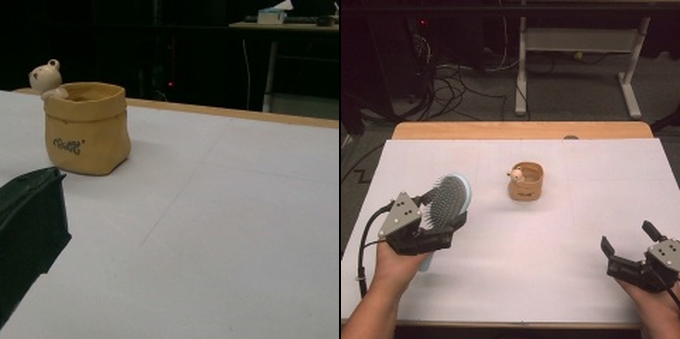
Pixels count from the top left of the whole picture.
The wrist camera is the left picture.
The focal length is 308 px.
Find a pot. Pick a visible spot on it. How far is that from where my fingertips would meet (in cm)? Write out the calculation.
Where the fingertips would meet: pixel (214, 187), depth ~ 11.2 cm
Pot: pixel (86, 129), depth ~ 28.0 cm
Forward = object depth - fingertip depth = 28.0 - 11.2 = 16.8 cm
Right of the fingertips ~ -10.3 cm
Down from the fingertips ~ -4.3 cm
Total distance = sqrt(forward**2 + right**2 + down**2) = sqrt(16.8**2 + (-10.3)**2 + (-4.3)**2) = 20.2 cm
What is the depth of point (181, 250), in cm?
21.6
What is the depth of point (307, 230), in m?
0.23
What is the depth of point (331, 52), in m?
1.57
